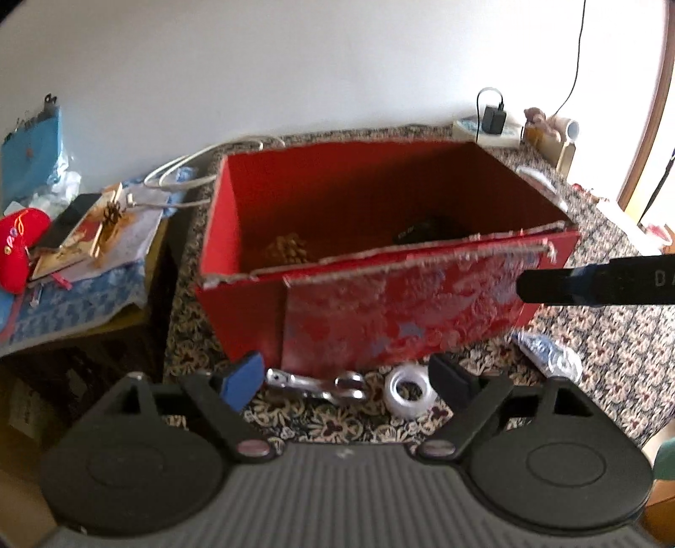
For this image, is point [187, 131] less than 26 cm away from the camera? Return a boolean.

false

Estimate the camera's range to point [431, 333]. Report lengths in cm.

24.1 cm

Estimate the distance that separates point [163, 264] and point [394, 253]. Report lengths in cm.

36.9 cm

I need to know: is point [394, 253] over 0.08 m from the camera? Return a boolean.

true

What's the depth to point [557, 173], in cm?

58.5 cm

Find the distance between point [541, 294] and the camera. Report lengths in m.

0.137 m

